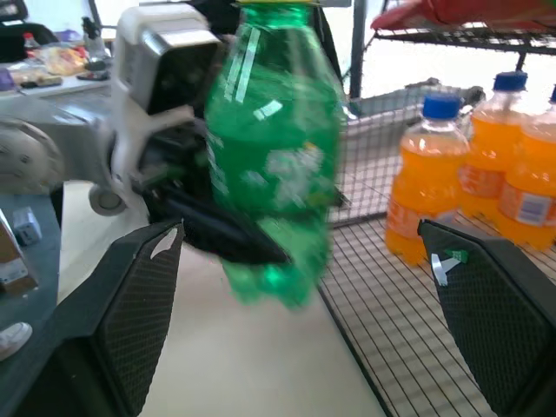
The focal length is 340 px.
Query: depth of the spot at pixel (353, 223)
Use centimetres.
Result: 40.1cm
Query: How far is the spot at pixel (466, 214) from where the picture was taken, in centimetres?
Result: 39.2cm
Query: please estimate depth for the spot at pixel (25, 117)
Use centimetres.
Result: 21.6cm
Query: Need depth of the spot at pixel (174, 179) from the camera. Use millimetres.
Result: 176mm
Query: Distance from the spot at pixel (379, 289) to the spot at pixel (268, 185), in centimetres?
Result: 21.8cm
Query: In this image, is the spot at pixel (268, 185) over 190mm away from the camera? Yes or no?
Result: no
